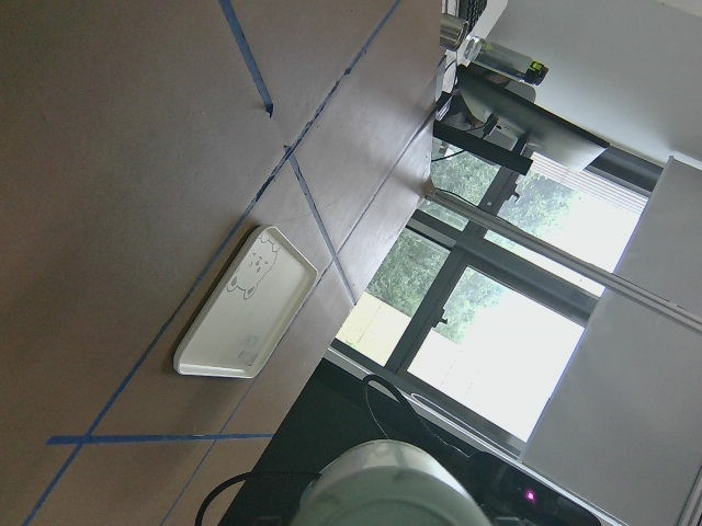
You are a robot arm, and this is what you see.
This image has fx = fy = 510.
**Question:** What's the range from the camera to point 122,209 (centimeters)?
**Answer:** about 42.3 cm

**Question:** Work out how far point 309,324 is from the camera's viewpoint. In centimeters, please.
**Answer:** about 107.5 cm

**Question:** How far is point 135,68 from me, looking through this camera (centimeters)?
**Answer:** about 36.6 cm

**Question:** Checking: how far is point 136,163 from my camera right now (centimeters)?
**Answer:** about 41.3 cm

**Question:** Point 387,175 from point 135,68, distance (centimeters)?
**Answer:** about 72.1 cm

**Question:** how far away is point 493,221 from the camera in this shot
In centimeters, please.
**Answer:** about 136.5 cm

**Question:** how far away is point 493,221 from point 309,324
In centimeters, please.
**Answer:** about 60.0 cm

